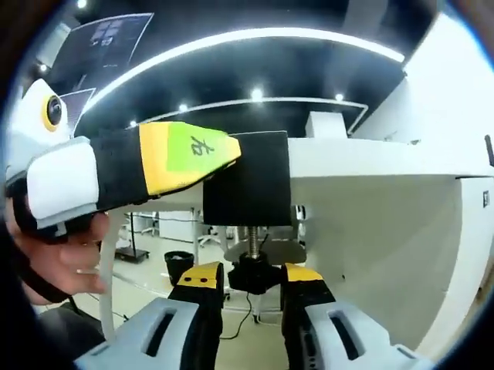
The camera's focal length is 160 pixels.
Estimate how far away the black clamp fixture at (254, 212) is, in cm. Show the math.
Actual span ≈ 4.9 cm
Edges: (204, 214), (290, 212)
Span in pixels = sqrt((290 - 204)^2 + (214 - 212)^2) = 86 px
Distance = focal length * actual span / span in pixels = 160 * 4.9 / 86 = 9.1 cm
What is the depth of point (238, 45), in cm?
178.7
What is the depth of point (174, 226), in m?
2.00
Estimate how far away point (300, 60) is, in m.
2.09
